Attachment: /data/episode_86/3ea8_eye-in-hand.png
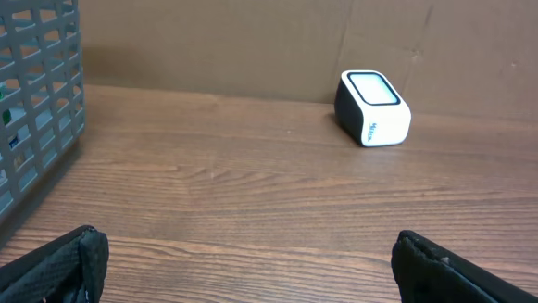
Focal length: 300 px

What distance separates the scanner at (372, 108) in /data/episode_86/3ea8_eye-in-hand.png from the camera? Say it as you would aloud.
Forty-six centimetres.
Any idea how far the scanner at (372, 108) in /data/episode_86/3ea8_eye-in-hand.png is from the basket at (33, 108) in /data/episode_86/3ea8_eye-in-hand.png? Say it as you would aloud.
Forty-three centimetres.
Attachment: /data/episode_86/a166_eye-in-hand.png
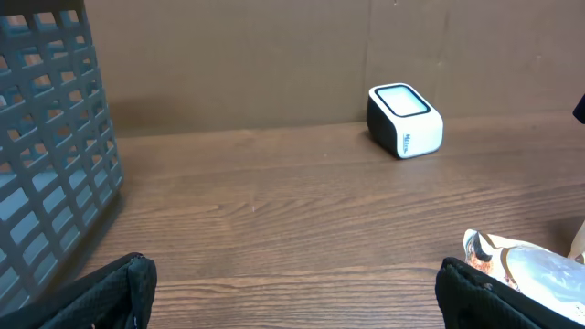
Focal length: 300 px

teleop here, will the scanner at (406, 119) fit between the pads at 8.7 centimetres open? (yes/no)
No.
